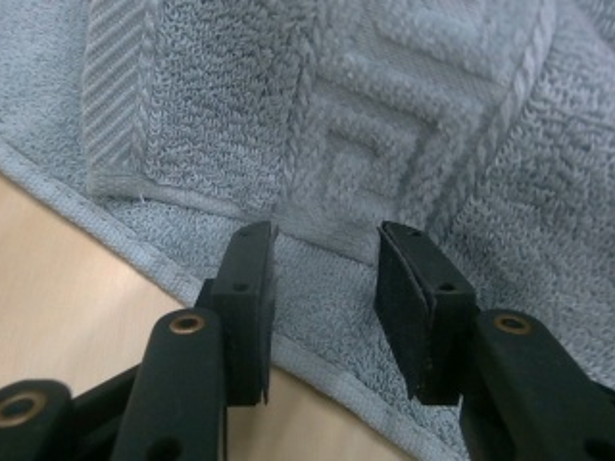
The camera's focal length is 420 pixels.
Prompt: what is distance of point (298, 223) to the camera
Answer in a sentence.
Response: The depth is 13.4 centimeters.

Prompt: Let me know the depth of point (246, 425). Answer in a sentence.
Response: I'd say 9.6 centimeters.

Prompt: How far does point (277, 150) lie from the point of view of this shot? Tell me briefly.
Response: 13.2 centimeters or so.

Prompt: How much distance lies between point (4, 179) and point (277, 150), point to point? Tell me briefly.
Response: About 9.1 centimeters apart.

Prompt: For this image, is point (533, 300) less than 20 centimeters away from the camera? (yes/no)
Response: Yes.

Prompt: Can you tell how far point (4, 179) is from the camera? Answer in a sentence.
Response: It's about 13.1 centimeters away.

